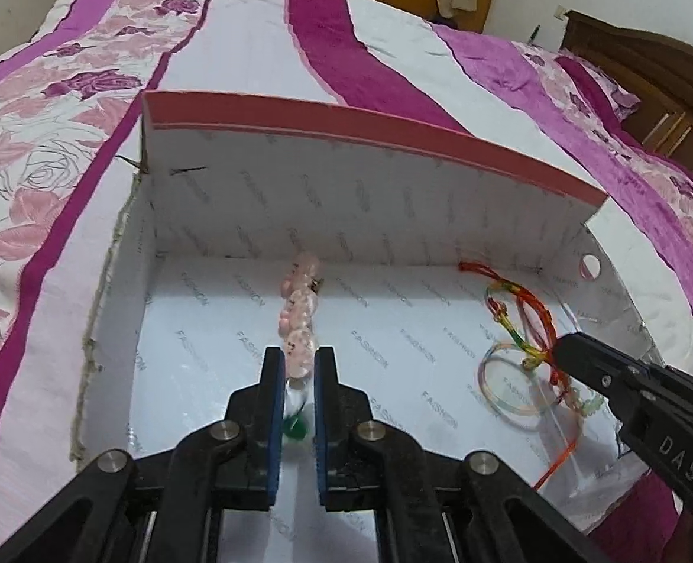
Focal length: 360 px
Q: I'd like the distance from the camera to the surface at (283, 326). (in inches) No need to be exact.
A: 6 inches.
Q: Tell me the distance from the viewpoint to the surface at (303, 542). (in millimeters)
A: 102 millimeters.
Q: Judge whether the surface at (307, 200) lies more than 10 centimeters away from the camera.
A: Yep.
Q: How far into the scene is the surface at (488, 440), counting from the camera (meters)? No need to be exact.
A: 0.15 meters.
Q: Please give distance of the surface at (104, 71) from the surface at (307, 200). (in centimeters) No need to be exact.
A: 38 centimeters.
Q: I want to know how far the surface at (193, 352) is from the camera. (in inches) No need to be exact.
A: 5 inches.
